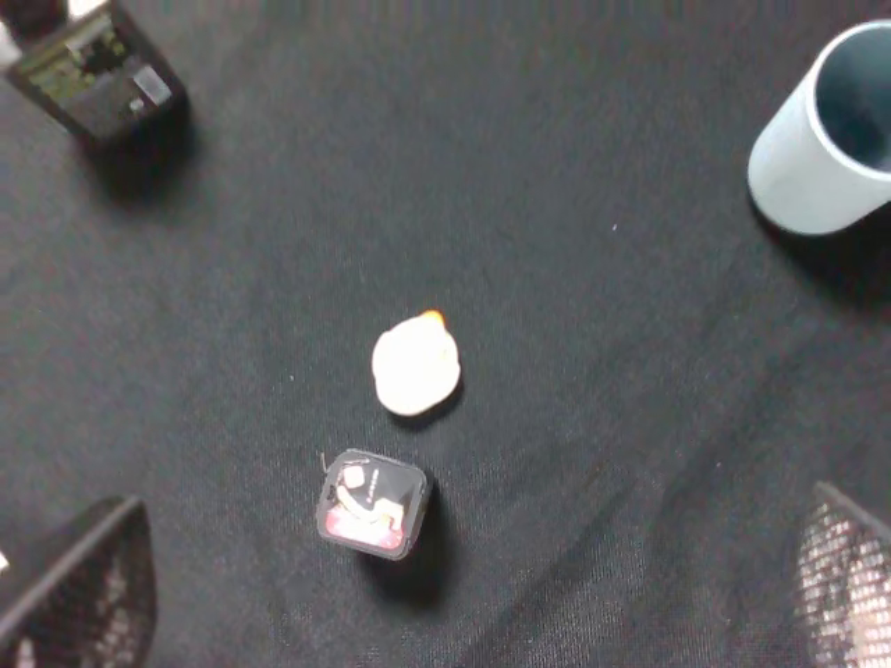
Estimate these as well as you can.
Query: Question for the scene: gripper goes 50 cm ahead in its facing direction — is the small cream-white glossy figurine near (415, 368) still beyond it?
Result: No
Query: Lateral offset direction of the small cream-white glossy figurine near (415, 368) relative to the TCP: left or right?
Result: Left
